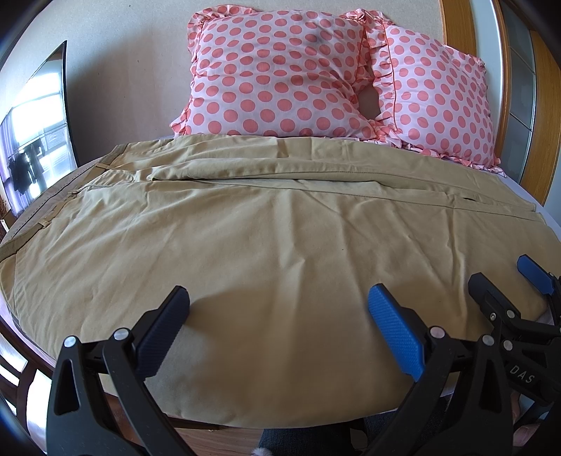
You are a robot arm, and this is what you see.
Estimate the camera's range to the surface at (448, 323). Approximately 9.0 cm.
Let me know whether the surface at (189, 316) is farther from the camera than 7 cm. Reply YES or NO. YES
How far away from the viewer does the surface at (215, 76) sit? It's roughly 36.5 cm from the lens.
